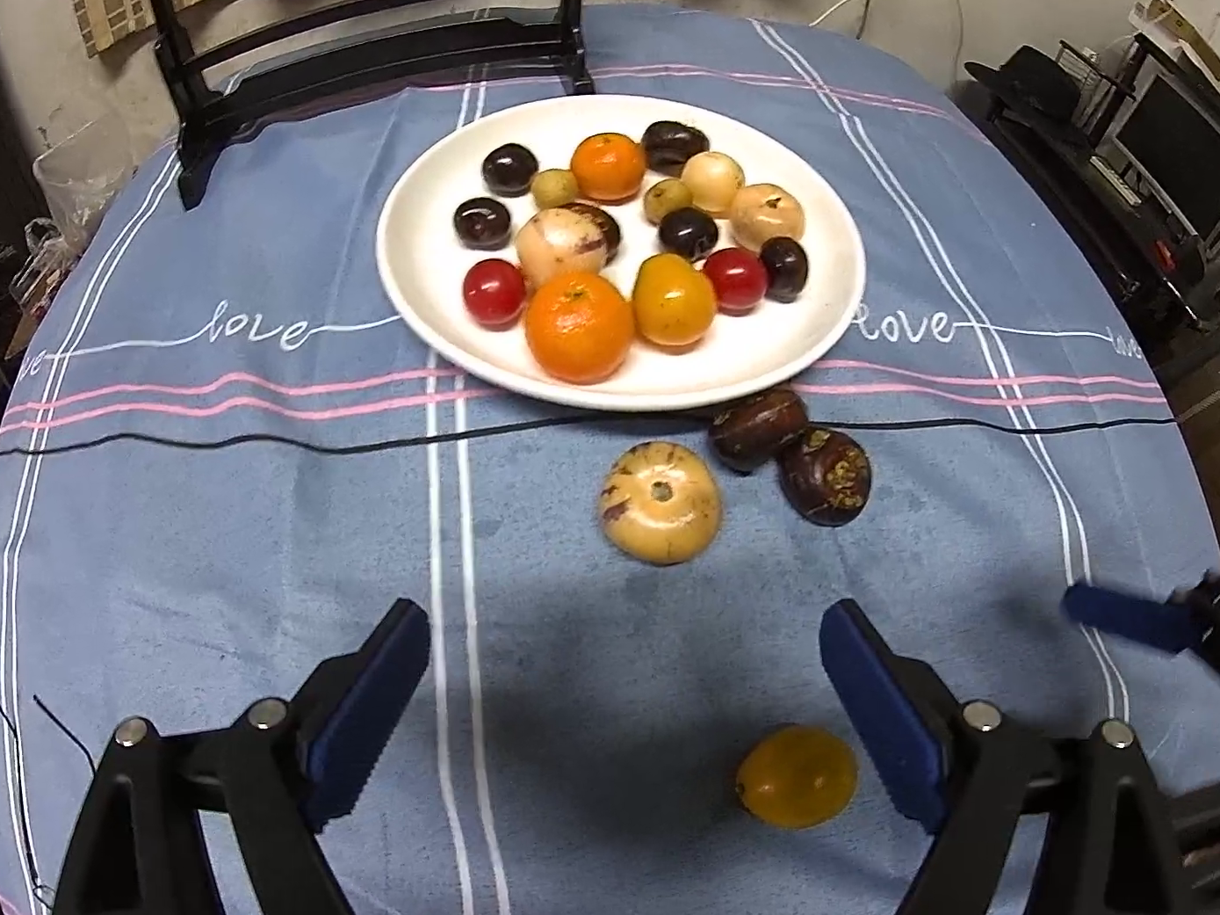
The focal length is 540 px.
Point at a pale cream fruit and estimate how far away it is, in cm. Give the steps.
Pixel: (660, 504)
Endpoints: (660, 441), (660, 566)
Apparent size = 566 − 441 = 125 px
Actual size ≈ 4.6 cm
Distance = focal length × actual size ÷ apparent size = 540 × 4.6 ÷ 125 = 19.9 cm
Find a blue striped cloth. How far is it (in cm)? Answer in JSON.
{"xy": [182, 513], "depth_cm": 19.1}
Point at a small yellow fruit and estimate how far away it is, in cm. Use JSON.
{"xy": [795, 776], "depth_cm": 14.7}
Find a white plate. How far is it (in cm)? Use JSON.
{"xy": [420, 265], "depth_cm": 24.9}
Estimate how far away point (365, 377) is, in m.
0.236
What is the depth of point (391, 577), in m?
0.198
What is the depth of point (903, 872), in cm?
14.7
